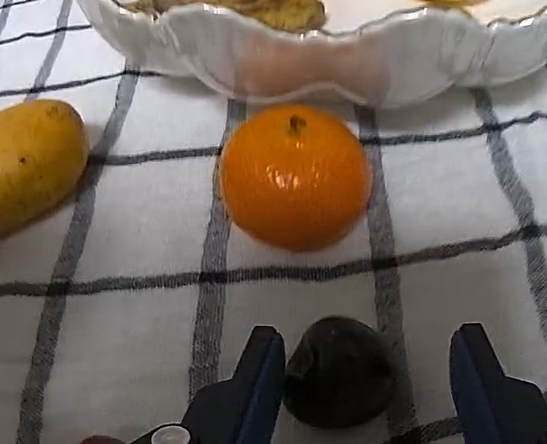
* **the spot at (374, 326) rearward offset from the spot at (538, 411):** 7.2 centimeters.
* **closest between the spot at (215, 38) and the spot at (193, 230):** The spot at (215, 38).
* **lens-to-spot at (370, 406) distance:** 12.1 centimeters.
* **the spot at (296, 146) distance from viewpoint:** 14.9 centimeters.
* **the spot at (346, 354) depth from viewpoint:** 12.1 centimeters.
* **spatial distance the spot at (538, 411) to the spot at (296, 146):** 9.9 centimeters.
